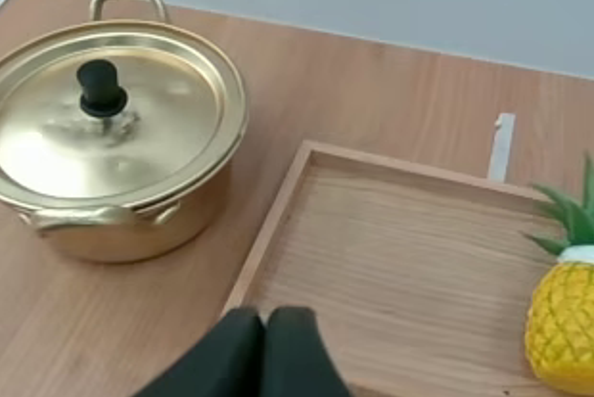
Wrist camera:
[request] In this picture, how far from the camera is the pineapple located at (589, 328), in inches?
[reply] 14.2
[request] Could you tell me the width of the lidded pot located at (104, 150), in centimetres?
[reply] 16.9
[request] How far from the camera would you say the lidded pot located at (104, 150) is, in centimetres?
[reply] 42.6
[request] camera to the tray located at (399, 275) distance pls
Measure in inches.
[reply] 17.6
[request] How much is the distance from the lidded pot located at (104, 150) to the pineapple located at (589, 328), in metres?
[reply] 0.278
